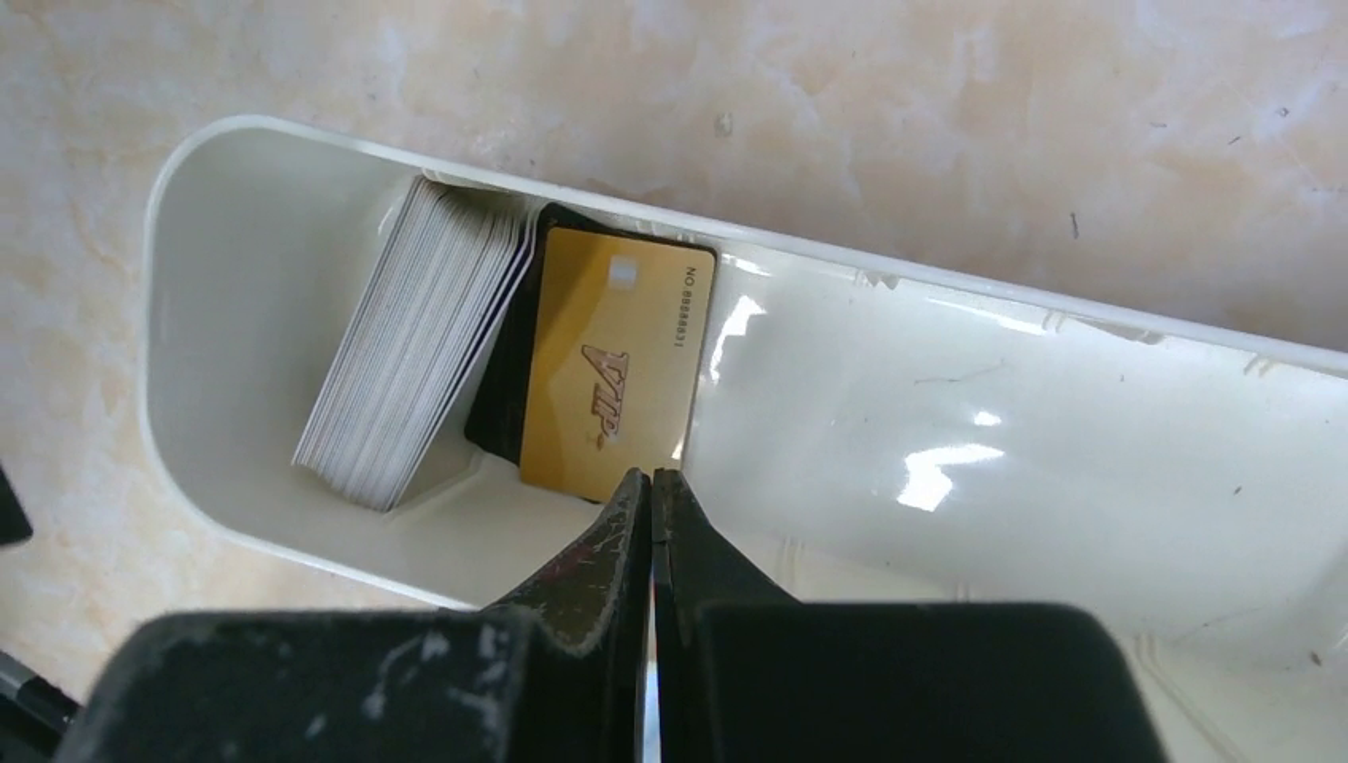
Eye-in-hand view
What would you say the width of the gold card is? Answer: I'd put it at 5.3 cm.
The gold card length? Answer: I'd say 8.6 cm.
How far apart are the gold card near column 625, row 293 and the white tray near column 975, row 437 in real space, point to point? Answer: Close to 11.5 cm.
